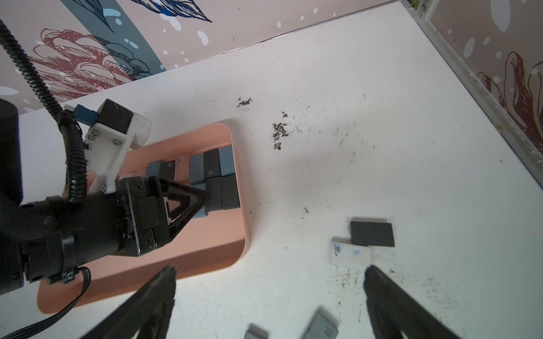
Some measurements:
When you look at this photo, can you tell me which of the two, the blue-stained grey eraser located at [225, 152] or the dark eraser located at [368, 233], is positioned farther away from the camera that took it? The blue-stained grey eraser.
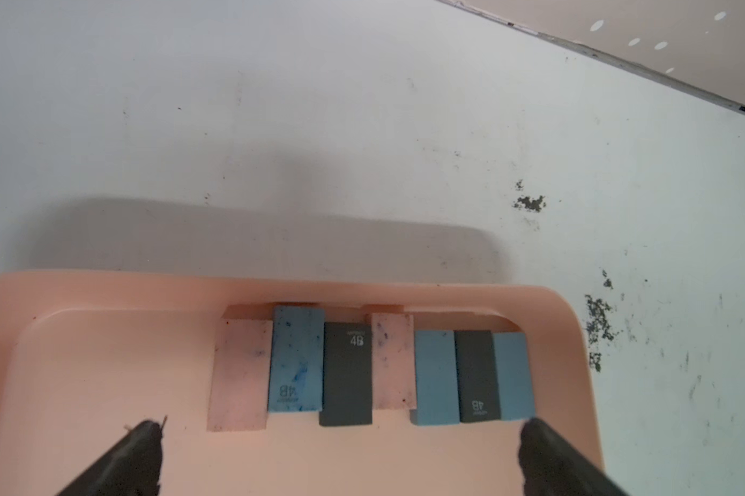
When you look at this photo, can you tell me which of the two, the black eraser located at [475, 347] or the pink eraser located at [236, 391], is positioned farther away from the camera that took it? The black eraser.
